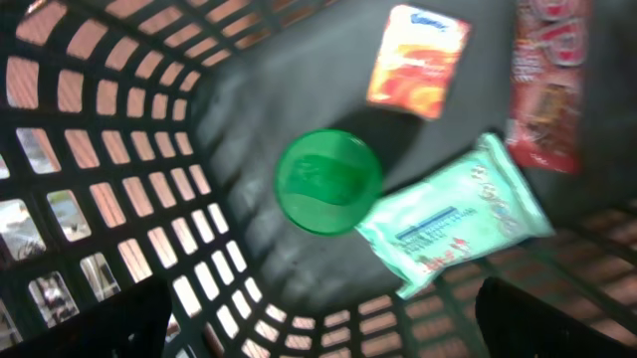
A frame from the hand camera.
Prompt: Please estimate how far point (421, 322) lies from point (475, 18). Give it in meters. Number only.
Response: 0.231

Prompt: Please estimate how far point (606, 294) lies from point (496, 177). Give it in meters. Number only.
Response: 0.094

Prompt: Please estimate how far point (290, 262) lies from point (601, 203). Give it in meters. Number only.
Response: 0.249

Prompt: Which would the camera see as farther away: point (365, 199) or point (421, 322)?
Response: point (421, 322)

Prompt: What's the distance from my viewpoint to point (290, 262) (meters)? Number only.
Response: 0.288

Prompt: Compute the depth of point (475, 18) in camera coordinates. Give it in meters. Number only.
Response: 0.250

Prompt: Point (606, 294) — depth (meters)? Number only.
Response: 0.171

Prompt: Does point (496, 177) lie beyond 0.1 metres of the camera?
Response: Yep.

